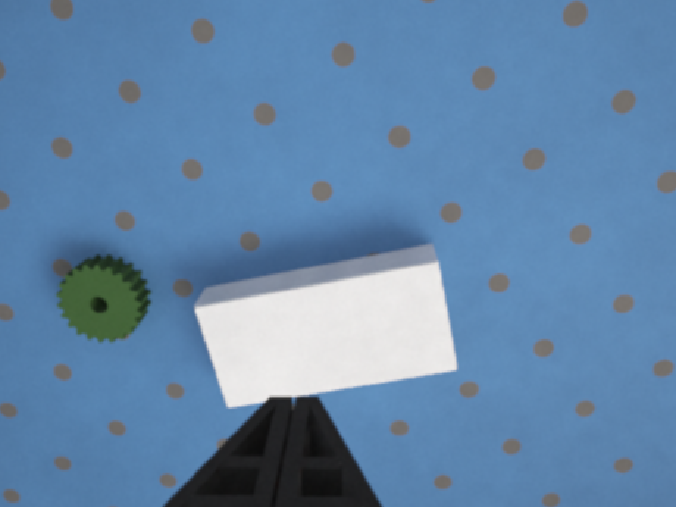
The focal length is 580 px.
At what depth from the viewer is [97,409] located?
308 mm

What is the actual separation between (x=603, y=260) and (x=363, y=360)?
0.119m

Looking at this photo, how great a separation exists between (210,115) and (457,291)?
139mm

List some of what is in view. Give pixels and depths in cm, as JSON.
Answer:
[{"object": "box", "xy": [328, 326], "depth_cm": 26.0}, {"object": "gear", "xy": [109, 285], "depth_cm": 26.6}]

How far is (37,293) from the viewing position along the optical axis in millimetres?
285

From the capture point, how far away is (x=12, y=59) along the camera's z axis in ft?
0.808

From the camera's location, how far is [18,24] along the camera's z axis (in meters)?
0.241

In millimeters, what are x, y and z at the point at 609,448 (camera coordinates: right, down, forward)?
(140, 101, 303)

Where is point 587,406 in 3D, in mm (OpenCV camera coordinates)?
(125, 77, 295)

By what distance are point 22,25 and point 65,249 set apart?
0.100 meters

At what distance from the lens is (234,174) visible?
260 millimetres

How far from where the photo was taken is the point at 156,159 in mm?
259

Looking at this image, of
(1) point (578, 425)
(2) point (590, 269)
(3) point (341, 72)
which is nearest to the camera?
(3) point (341, 72)

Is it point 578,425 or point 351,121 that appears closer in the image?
point 351,121

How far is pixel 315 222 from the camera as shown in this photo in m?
0.267

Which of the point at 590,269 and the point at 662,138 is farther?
the point at 590,269

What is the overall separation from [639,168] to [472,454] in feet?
0.540

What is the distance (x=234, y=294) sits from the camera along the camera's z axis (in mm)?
262
